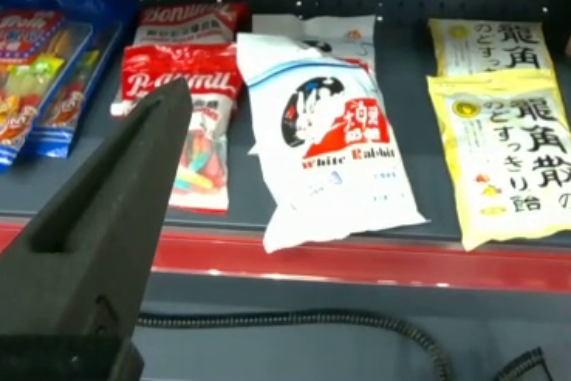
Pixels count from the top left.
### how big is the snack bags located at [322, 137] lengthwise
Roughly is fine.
~0.17 meters

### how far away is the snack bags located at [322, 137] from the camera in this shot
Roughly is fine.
~0.42 meters

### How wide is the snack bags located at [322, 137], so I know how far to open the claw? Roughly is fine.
~0.11 meters

